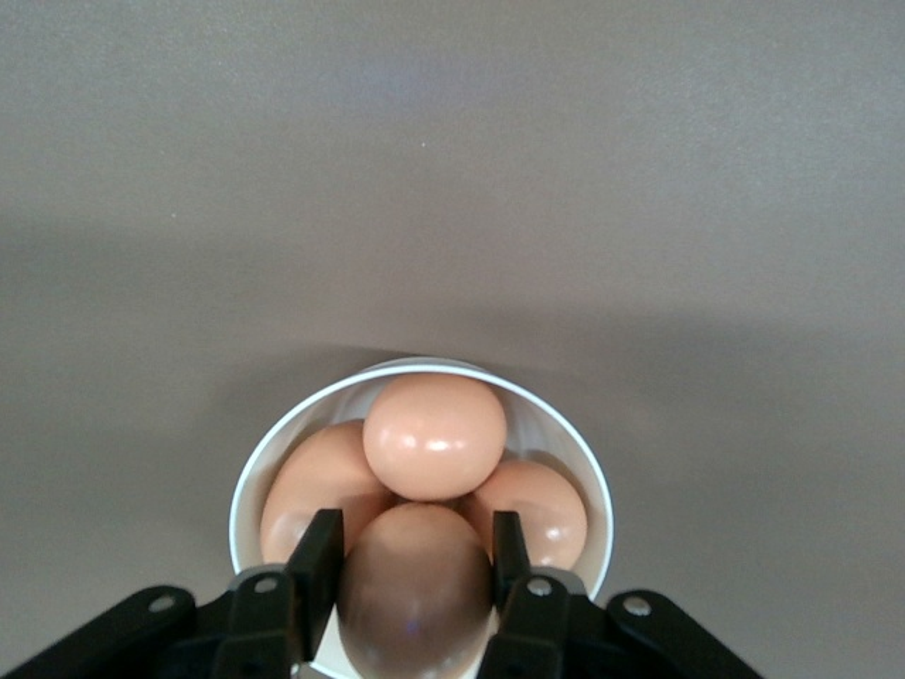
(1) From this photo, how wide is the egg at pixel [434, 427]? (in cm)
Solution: Roughly 4.3 cm.
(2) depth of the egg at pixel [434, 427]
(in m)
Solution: Roughly 0.157 m.
